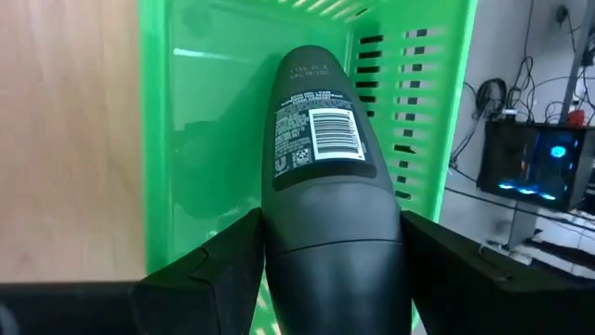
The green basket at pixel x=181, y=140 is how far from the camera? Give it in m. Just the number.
0.13
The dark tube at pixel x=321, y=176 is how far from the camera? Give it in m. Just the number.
0.09
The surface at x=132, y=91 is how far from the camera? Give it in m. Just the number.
0.12
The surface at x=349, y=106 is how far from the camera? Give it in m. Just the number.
0.11
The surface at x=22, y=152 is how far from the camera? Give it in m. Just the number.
0.11
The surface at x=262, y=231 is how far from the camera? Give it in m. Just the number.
0.10
